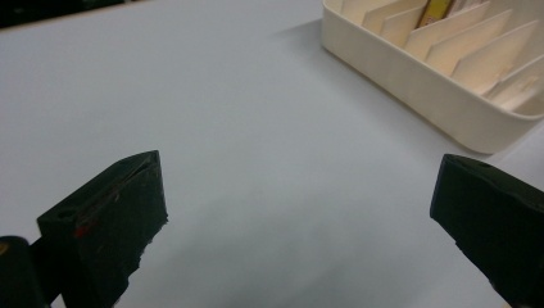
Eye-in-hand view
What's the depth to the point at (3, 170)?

about 0.213 meters

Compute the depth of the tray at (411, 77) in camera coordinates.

about 0.236 meters

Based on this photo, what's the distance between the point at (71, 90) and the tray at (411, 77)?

about 0.321 meters

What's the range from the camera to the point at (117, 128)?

about 0.243 meters

